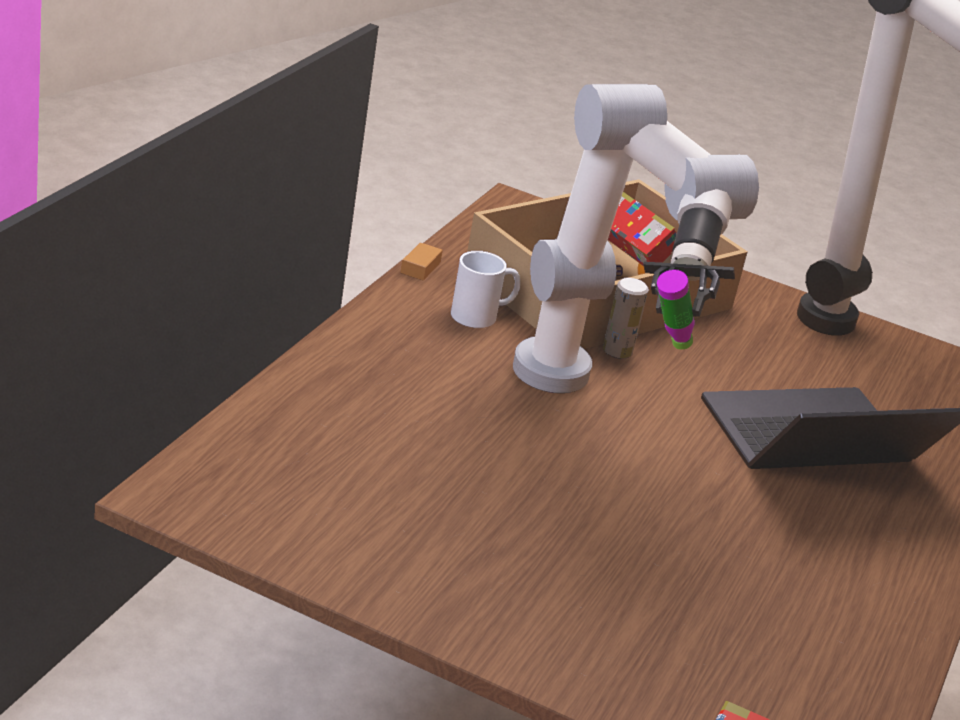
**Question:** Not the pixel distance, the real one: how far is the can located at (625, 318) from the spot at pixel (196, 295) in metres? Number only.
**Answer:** 0.80

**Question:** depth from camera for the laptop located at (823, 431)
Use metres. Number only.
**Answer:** 2.55

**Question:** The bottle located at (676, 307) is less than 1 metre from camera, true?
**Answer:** No

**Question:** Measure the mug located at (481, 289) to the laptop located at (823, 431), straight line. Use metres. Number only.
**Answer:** 0.64

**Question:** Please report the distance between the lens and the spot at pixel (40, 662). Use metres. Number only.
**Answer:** 3.02

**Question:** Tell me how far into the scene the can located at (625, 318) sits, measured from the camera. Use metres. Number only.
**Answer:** 2.82

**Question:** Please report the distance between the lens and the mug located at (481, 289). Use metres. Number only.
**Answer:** 2.84

